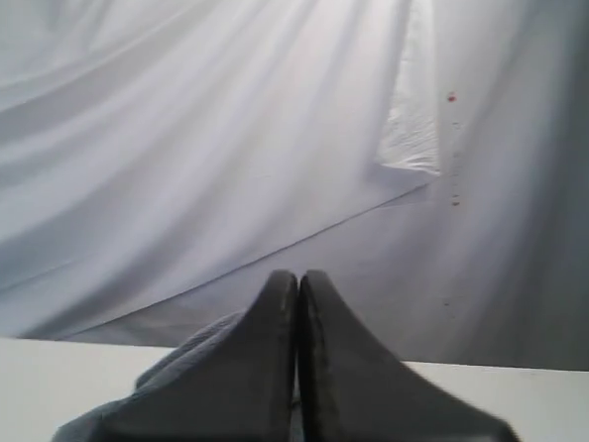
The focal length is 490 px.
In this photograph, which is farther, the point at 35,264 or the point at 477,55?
the point at 35,264

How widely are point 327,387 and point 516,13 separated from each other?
1244mm

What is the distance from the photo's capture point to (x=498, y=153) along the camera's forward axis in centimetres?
116.0

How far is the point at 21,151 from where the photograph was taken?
4.226ft

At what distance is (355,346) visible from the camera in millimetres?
82

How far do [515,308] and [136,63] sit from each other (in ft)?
3.623

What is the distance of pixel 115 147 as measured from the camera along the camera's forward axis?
49.09 inches

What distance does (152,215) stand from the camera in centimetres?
127.5

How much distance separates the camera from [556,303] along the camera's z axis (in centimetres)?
117.7

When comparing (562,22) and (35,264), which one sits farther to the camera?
(35,264)

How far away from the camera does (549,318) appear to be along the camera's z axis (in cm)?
119.2

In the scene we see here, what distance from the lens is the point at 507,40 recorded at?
1.111 m

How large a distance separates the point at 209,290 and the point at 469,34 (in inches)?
35.46

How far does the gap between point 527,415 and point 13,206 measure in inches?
50.98

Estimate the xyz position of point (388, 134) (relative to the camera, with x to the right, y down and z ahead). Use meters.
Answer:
(0.227, -0.210, 1.175)

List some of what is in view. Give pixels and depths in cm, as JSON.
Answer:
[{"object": "backdrop cloth", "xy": [224, 126], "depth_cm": 120.1}]

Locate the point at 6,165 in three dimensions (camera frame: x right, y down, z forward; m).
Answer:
(-0.766, -0.150, 1.304)

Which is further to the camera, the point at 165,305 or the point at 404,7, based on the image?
the point at 165,305
